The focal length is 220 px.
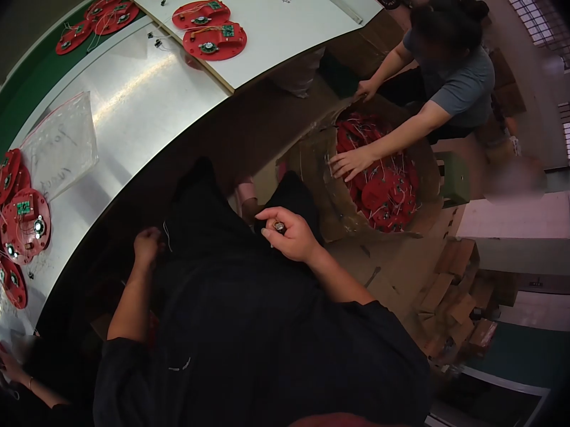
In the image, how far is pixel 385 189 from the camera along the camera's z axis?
82.8 centimetres

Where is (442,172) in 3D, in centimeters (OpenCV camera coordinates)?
(96.6, -23.7, 107.3)

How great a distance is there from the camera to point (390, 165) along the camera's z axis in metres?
0.889

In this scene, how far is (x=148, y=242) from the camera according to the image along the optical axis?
44.0 cm

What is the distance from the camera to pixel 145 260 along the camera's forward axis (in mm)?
414

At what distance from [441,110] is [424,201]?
2.077 feet

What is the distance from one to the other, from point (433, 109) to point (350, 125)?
40.9 centimetres

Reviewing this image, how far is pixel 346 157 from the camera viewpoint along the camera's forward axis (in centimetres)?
65.8

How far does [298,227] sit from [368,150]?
0.416 meters

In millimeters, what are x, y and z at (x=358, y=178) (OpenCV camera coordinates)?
(294, -137, 839)

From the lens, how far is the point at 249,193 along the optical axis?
1024 mm

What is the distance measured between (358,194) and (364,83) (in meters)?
0.459

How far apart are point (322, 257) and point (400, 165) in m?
0.832

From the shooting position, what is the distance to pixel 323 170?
742mm

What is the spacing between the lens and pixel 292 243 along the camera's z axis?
0.358 m

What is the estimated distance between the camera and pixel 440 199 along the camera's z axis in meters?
0.923

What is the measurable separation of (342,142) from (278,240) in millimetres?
603

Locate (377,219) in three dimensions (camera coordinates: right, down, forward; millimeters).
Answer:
(392, 27, 873)
